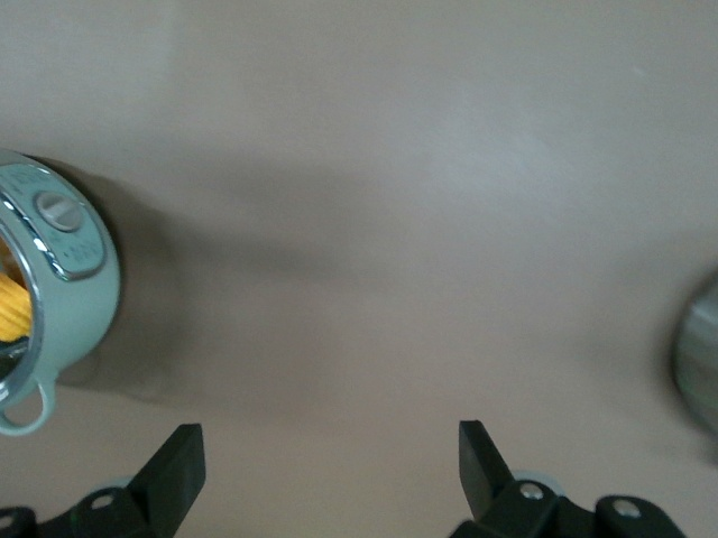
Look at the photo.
Estimate how far from the lens the pot near (56, 303) is. Give it in millimeters. Digits only. 367
For this image, determine the depth of pixel (255, 101). Give it in millimeters. Digits only. 432
How far away does pixel (422, 391) sit from the point where this was shot in millimeters? Digits only. 507
What's the range from the camera to pixel (478, 95) in millimeters? Digits only. 424
Checking: how far is the pot near (56, 303) from pixel (550, 18) in millimeters? Digits only. 513
Give me the depth of pixel (550, 18). Give it in millimeters. Digits only. 405
